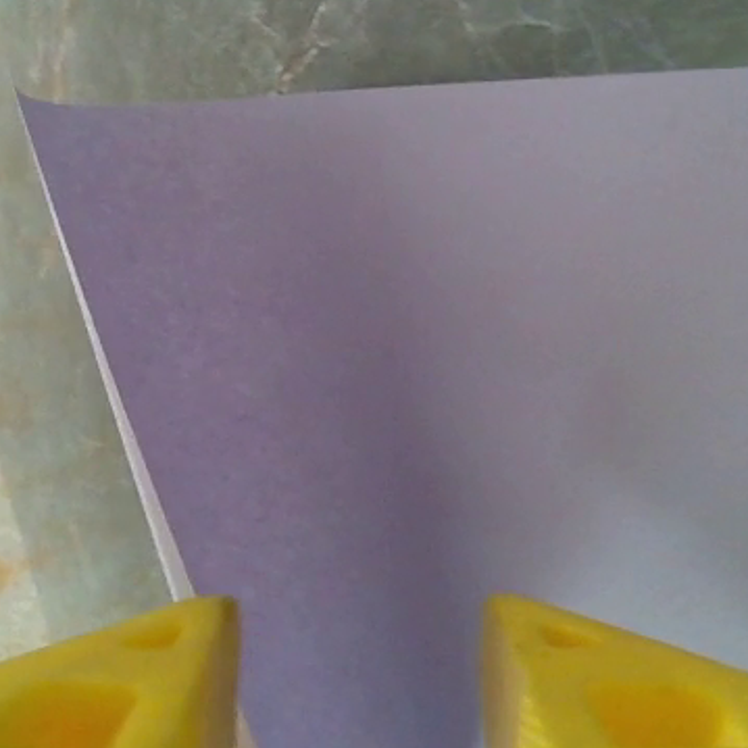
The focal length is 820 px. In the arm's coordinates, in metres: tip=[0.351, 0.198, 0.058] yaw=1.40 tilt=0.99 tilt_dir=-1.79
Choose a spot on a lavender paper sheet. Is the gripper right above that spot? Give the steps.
Lavender paper sheet: pixel (638, 351)
Spot straight below the gripper: (596, 519)
Error right in the picture ≈ 0.005 m
Error up in the picture ≈ 0.028 m
Picture right, in the arm's axes = (cos(yaw), sin(yaw)) = (cos(1.40), sin(1.40)) = (0.170, 0.985)
Picture up, in the arm's axes = (-sin(yaw), cos(yaw)) = (-0.985, 0.170)
Move = error right * picture right + error up * picture up = 0.005 * (0.170, 0.985) + 0.028 * (-0.985, 0.170) = (-0.027, 0.010) m
Target = tip + move = (0.351, 0.198) + (-0.027, 0.010) = (0.324, 0.208) m
Length of the move = sqrt((-0.027)^2 + 0.010^2) = 0.029 m
Lined up (within 0.02 m)? 0.029 >= 0.02, so no
